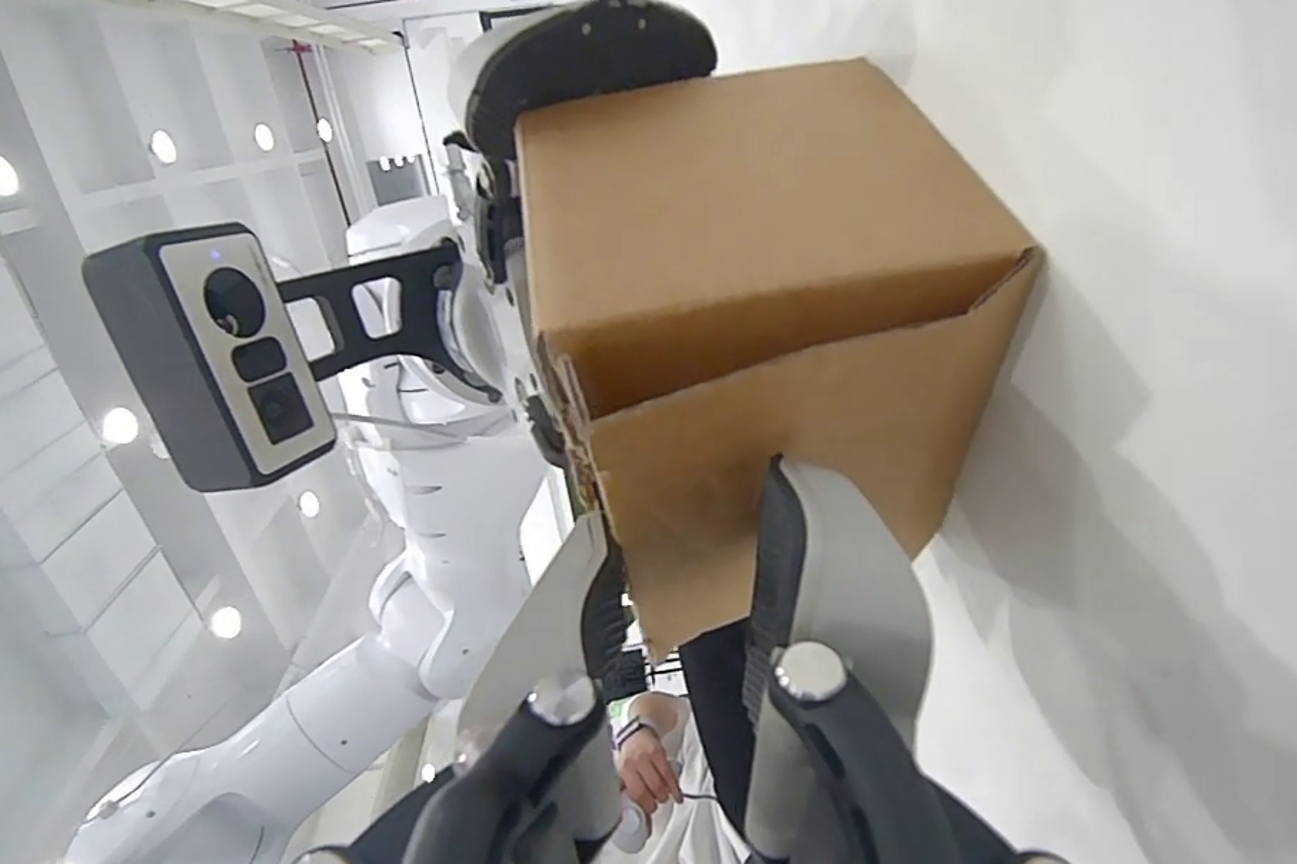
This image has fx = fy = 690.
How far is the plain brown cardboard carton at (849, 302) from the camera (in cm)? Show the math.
Real size ≈ 7.8 cm
Endpoints: (553, 394), (1035, 246)
Size in the image = √((1035 - 553)² + (394 - 246)²) = 504 px
Distance from the camera = focal length · real size / size in the image = 690 · 7.8 / 504 = 10.7 cm
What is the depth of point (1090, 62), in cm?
8.4
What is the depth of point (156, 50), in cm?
463.1
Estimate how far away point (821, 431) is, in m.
0.12
